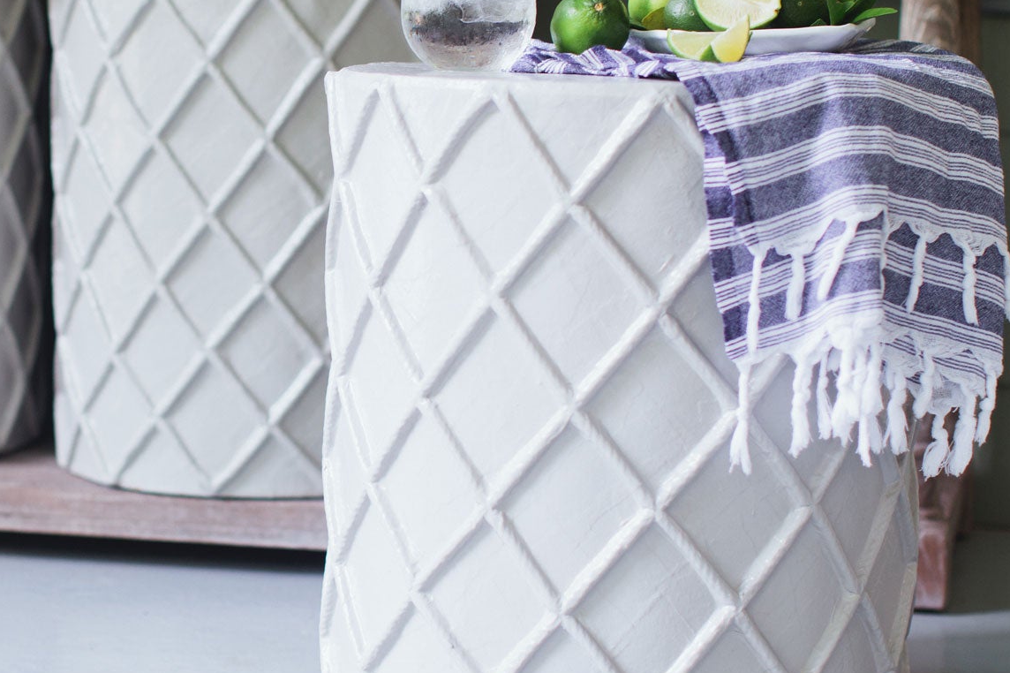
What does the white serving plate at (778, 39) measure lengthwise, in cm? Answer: 14.8 cm or so.
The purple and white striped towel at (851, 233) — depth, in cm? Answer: Around 154.0 cm.
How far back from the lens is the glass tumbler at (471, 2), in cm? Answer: Maybe 165.7 cm.
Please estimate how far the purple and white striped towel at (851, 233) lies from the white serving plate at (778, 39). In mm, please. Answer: Around 186 mm.
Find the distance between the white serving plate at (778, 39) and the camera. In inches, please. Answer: It's roughly 66.0 in from the lens.
